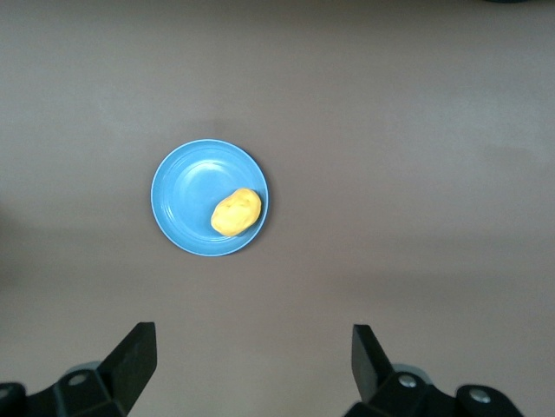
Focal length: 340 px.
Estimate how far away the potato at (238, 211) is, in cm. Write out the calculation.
Actual size ≈ 8.8 cm
Edge pixels: (215, 229), (258, 197)
Size in pixels = √((258 - 215)² + (229 - 197)²) = 54 px
Depth = focal length · actual size / size in pixels = 340 · 8.8 / 54 = 55.4 cm
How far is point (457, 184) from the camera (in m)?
0.581
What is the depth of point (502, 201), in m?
0.584
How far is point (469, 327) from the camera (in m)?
0.615
